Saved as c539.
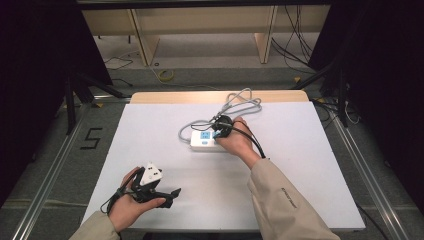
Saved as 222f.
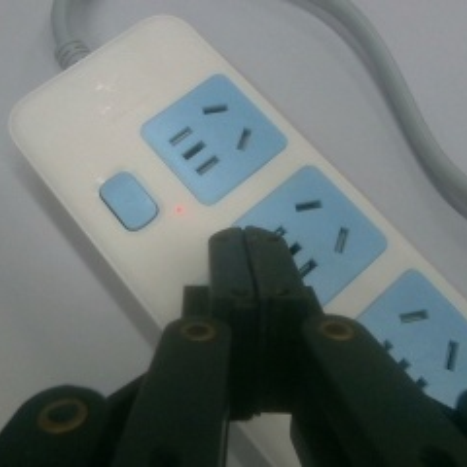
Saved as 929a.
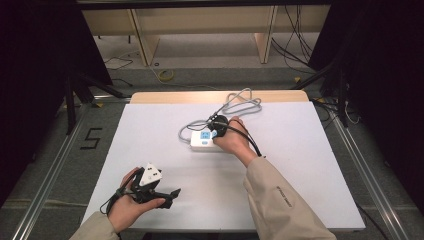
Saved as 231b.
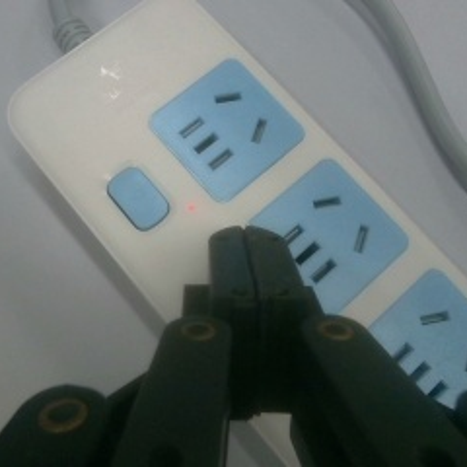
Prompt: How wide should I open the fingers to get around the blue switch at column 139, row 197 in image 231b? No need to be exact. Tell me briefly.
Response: Something like 1 cm.

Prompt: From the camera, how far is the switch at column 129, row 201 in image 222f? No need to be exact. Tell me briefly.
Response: 12 cm from the camera.

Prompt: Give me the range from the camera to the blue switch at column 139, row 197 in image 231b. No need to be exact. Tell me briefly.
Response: Somewhere near 12 cm.

